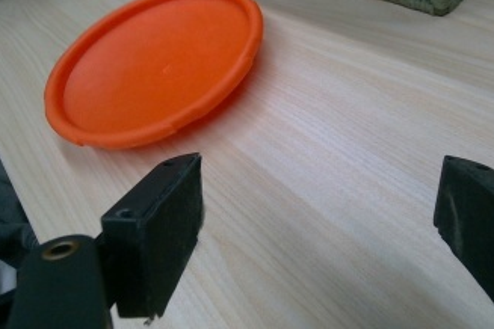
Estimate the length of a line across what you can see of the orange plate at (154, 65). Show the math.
Actual span ≈ 14.4 cm
Edges: (53, 126), (255, 5)
Span in the image = √((255 − 53)² + (126 − 5)²) = 235 px
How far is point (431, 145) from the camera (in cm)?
15.4
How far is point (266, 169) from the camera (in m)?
0.168
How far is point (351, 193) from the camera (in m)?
0.150
